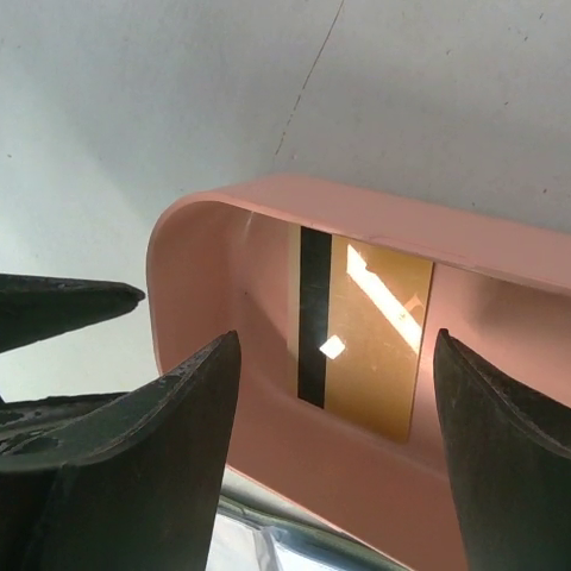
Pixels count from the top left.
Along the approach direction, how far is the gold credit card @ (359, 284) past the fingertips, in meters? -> 0.027 m
